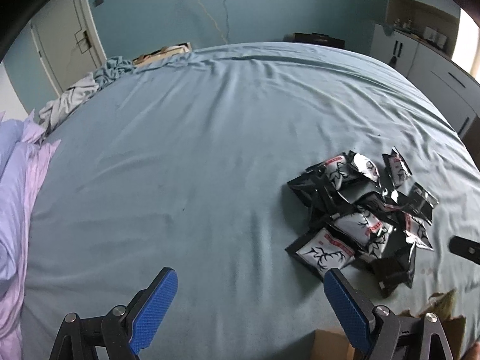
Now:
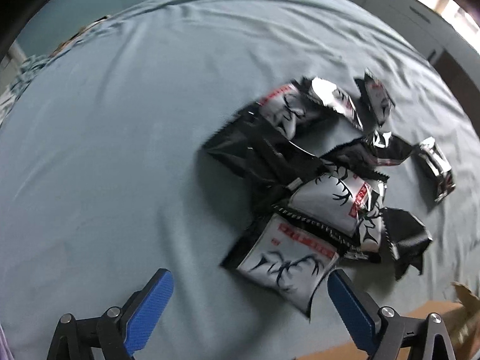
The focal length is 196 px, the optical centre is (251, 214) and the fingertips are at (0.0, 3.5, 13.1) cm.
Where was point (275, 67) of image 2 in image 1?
[333, 140]
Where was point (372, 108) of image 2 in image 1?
[391, 175]
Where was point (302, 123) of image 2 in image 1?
[346, 181]
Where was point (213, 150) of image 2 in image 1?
[294, 186]
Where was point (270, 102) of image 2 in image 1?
[329, 165]
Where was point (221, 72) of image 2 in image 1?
[298, 136]
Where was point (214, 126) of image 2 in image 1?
[292, 173]
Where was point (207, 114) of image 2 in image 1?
[288, 164]
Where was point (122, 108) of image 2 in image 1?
[227, 142]
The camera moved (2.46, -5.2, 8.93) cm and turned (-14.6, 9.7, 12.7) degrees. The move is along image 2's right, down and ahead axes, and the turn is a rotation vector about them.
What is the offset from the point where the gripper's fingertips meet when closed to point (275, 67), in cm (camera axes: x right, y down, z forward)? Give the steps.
Same point in image 1: (333, 140)
Lens distortion: too large to triangulate
Depth by eye ≈ 16.9 cm
Right of the camera ≈ 2.7 cm
Down from the camera ≈ -16.0 cm
From the fingertips = (right, down, depth) − fingertips = (2.7, -16.0, 16.9) − (0.0, 3.5, 13.1) = (2.7, -19.5, 3.8) cm
Would closing now pinch that exact spot? no
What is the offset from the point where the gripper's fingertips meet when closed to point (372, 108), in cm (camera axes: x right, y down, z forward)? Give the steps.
Same point in image 1: (391, 175)
Lens distortion: too large to triangulate
Depth by eye ≈ 14.8 cm
Right of the camera ≈ 12.2 cm
Down from the camera ≈ -10.7 cm
From the fingertips = (right, down, depth) − fingertips = (12.2, -10.7, 14.8) − (0.0, 3.5, 13.1) = (12.2, -14.2, 1.7) cm
Would closing now pinch that exact spot? no
